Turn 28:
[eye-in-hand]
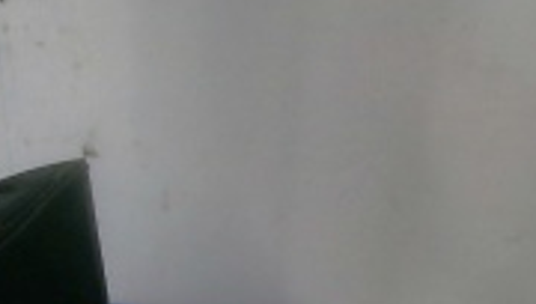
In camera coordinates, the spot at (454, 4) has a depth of 0.253m.
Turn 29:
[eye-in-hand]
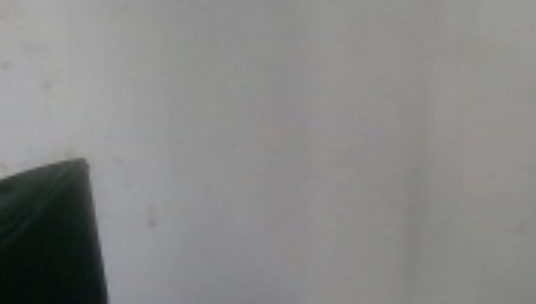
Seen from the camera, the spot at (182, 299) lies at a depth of 0.310m.
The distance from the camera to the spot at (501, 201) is 0.260m.
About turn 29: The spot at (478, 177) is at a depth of 0.259m.
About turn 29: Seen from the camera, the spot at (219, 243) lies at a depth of 0.296m.
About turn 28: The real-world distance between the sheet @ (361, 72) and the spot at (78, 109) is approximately 0.130m.
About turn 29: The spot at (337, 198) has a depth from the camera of 0.276m.
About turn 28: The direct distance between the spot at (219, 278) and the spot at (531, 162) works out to 0.156m.
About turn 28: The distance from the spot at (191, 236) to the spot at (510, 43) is 0.169m.
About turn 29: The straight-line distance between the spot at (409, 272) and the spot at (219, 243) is 0.086m.
